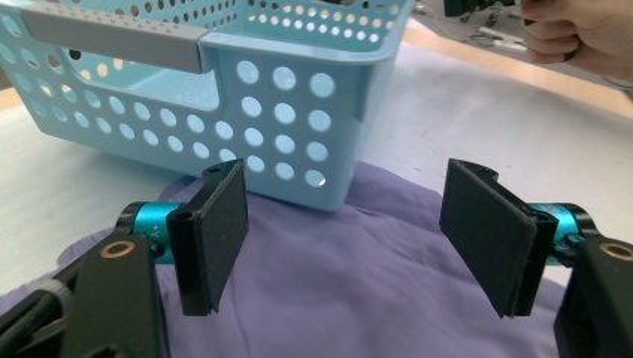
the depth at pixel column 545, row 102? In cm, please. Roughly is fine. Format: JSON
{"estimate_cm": 34}

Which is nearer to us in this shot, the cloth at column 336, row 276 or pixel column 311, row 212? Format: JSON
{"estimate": "cloth at column 336, row 276"}

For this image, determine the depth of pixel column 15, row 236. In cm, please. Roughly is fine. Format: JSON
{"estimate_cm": 17}

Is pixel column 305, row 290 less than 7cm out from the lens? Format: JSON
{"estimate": false}

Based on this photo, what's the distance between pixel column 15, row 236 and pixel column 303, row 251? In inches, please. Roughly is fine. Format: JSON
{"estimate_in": 6}

